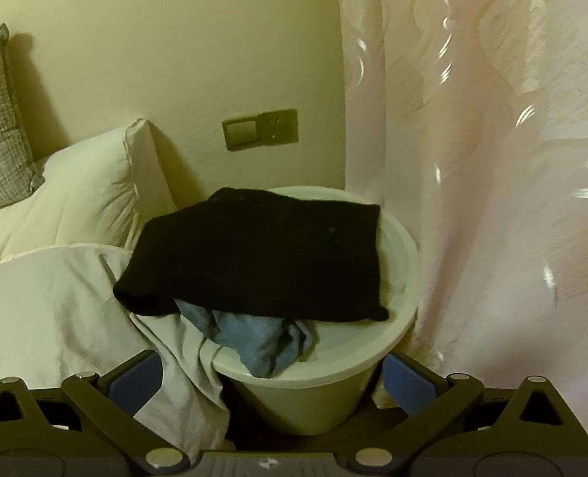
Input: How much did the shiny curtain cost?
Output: The photo can't show that.
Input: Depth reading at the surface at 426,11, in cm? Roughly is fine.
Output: Approx. 33 cm.
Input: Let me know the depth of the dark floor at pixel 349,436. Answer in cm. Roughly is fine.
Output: Approx. 84 cm.
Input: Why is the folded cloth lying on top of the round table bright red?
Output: The cloth on top of the round table is black, not bright red.
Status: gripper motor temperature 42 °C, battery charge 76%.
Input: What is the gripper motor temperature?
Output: 42 °C
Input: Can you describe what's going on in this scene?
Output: This looks like the corner of a bedroom, with pale bedding and pillows on the left and a shiny pinkish curtain on the right. Between them is a round, light-coloured table with a black cloth and a blue-grey cloth on it, below a wall plate with a switch. Parts of a gripper show along the bottom edge.
